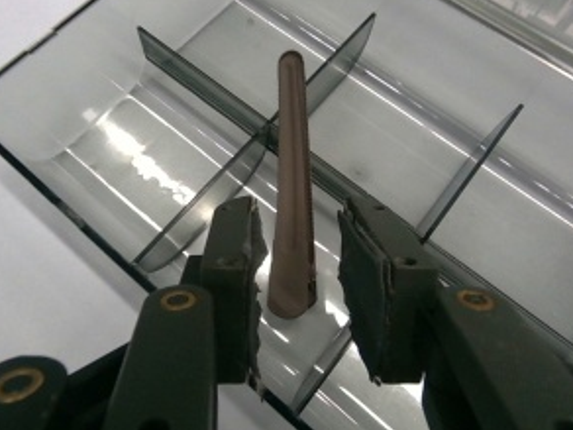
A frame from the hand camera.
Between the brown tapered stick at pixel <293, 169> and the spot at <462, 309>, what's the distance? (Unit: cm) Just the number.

6.3

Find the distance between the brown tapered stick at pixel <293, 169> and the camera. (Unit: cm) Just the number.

12.0

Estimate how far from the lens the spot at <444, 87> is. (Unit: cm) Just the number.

17.3

